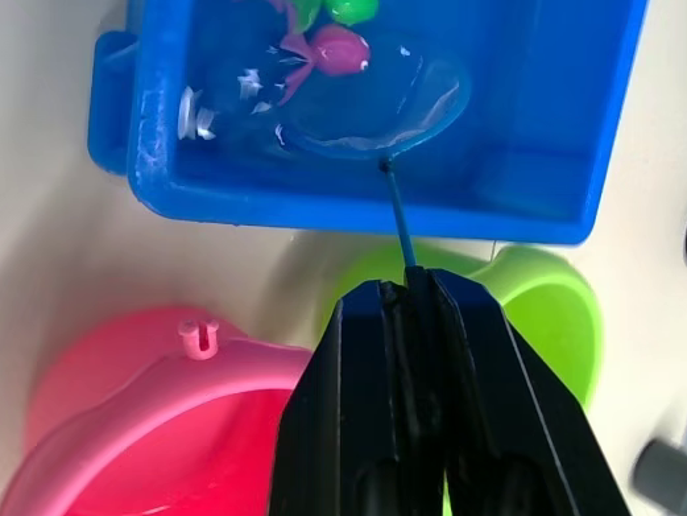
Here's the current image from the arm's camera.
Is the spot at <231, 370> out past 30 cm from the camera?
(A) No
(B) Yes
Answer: (A)
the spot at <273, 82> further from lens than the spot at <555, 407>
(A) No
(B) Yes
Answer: (B)
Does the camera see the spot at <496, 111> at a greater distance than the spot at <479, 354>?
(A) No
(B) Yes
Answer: (B)
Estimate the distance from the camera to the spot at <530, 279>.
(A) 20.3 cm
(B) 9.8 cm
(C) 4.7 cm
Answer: (A)
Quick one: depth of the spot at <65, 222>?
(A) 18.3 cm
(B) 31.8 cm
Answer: (A)
